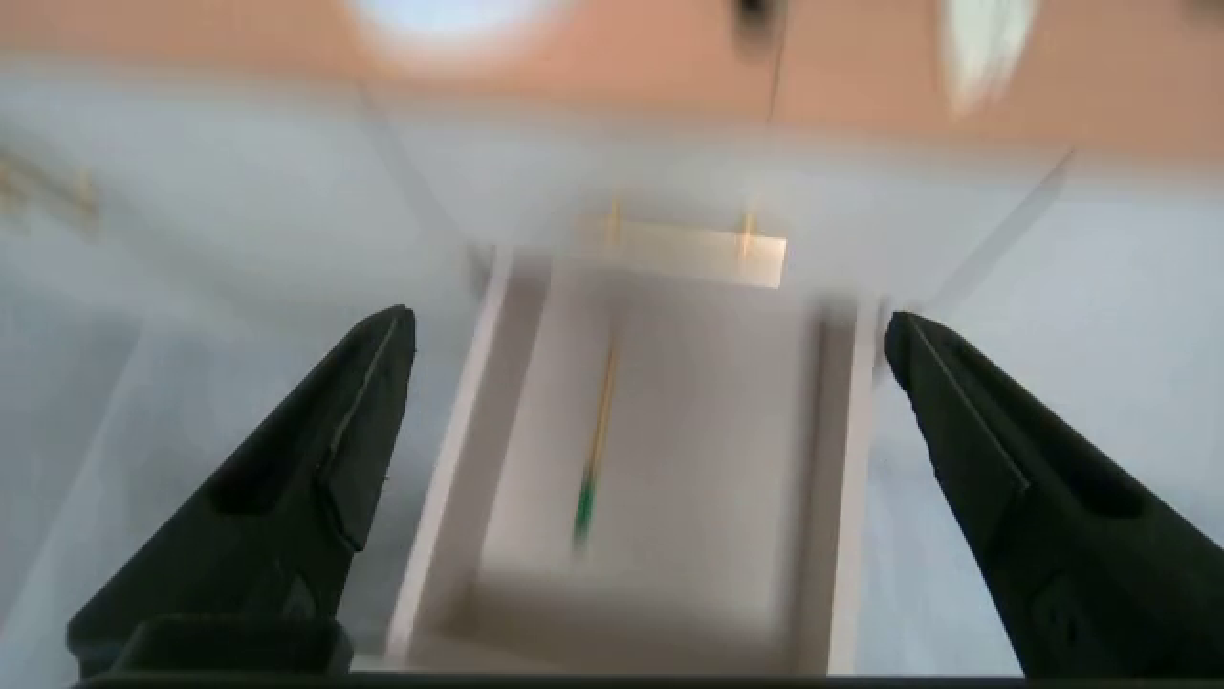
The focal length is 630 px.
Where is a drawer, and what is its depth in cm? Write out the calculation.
Pixel: (708, 582)
Edge pixels: (438, 458), (861, 493)
Apparent span = √((861 − 438)² + (493 − 458)²) = 424 px
Actual span ≈ 37.5 cm
Depth = focal length × actual span / apparent span = 630 × 37.5 / 424 = 55.7 cm
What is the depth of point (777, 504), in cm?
62.1
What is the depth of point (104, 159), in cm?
46.3
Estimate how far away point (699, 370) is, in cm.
66.4
